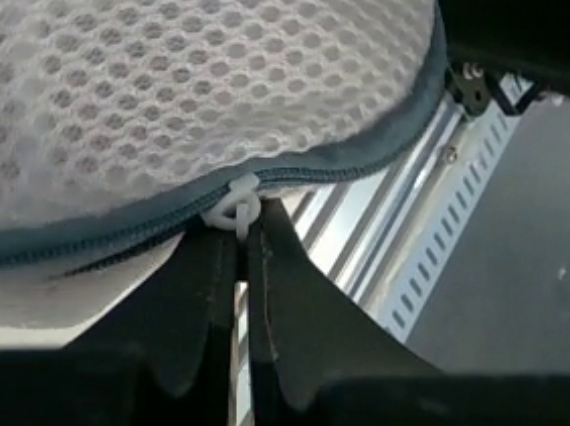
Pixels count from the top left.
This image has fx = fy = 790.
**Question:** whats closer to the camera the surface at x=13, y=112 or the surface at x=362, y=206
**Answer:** The surface at x=13, y=112

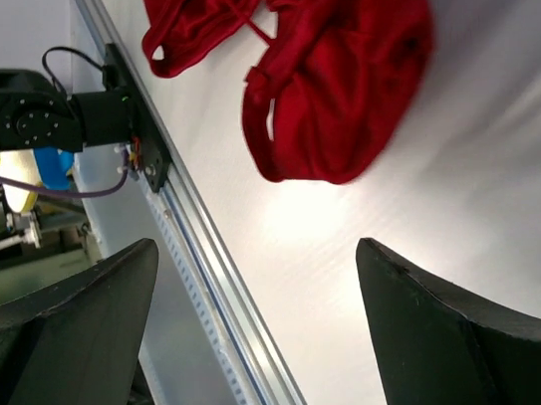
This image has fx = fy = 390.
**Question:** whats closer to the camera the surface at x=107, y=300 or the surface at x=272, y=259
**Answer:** The surface at x=107, y=300

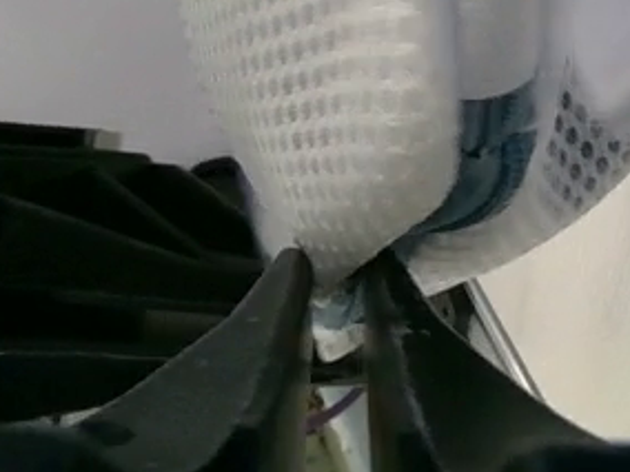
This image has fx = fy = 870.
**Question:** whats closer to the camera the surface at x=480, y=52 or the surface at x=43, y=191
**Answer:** The surface at x=480, y=52

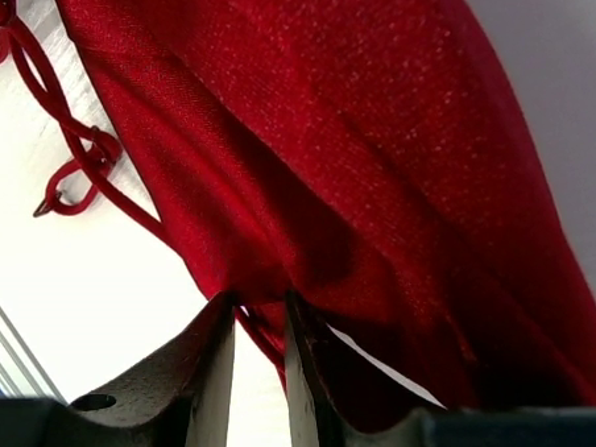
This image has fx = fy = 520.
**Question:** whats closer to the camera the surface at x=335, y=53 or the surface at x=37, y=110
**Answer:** The surface at x=335, y=53

